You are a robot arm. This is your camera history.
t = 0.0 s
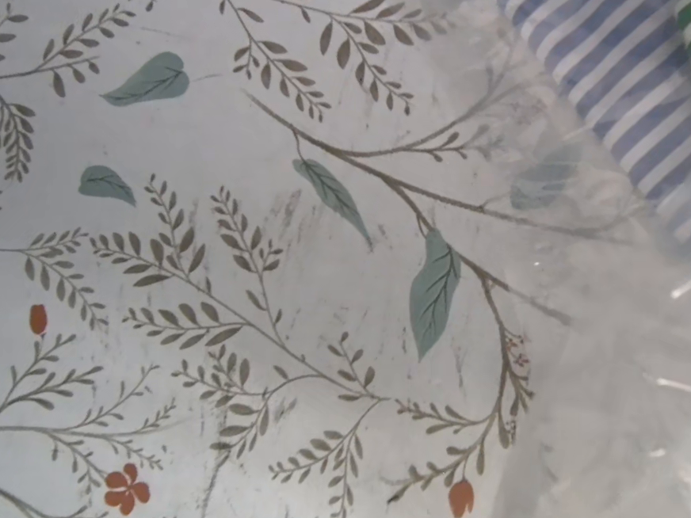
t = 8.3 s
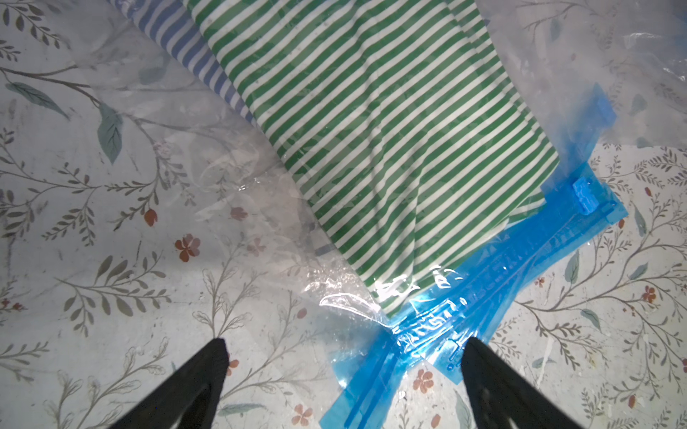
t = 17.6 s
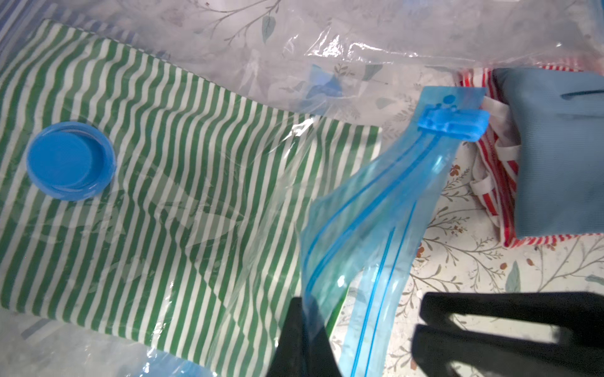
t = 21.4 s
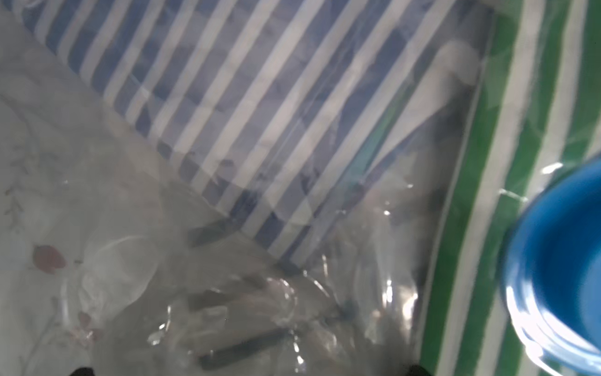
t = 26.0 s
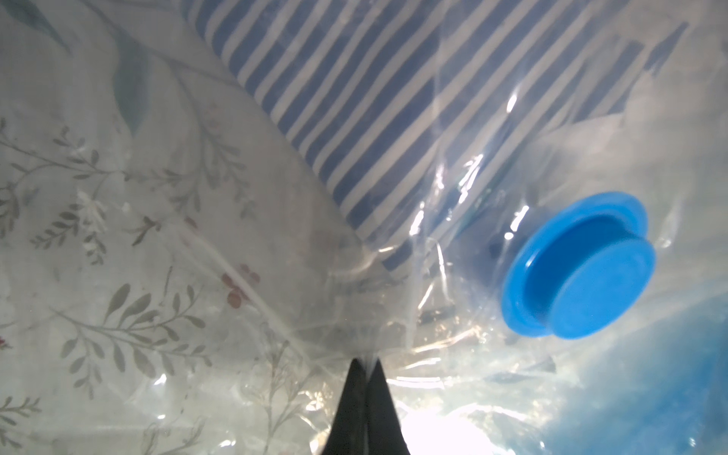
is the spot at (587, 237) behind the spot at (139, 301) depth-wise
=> No.
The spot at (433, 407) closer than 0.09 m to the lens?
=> No.
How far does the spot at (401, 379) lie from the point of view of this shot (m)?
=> The camera is 0.115 m from the spot at (401, 379).
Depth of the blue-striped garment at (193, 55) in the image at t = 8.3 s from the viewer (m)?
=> The camera is 0.180 m from the blue-striped garment at (193, 55) in the image at t = 8.3 s.
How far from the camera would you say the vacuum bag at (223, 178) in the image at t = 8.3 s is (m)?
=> About 0.176 m.
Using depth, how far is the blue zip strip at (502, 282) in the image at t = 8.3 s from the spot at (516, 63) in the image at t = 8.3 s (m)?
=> Roughly 0.197 m.
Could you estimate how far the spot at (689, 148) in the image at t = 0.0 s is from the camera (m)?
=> Looks like 0.156 m.
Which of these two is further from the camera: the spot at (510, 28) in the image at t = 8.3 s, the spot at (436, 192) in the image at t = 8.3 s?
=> I'd go with the spot at (510, 28) in the image at t = 8.3 s.
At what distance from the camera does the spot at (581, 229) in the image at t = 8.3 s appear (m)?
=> It's roughly 0.208 m from the lens.
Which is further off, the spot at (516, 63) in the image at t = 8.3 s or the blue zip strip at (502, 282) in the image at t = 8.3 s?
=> The spot at (516, 63) in the image at t = 8.3 s is more distant.
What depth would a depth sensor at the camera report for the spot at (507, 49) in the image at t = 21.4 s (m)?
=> Somewhere near 0.093 m.
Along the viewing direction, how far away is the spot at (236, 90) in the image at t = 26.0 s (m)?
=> Its depth is about 0.108 m.
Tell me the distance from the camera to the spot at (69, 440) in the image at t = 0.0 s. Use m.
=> I'd say 0.205 m.
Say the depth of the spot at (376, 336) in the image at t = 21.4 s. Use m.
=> Close to 0.106 m.
